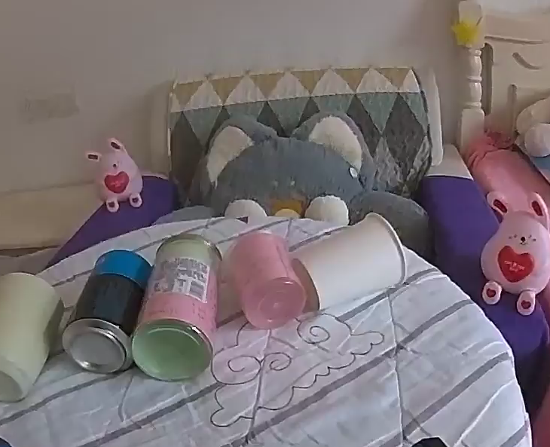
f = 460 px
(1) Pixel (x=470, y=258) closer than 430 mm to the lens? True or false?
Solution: false
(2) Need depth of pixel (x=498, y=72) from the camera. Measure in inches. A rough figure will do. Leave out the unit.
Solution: 45
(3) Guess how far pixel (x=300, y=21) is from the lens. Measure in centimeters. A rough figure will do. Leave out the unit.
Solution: 122
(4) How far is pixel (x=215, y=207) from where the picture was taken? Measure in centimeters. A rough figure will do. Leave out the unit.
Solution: 109
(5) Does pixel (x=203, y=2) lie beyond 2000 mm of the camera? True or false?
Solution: false
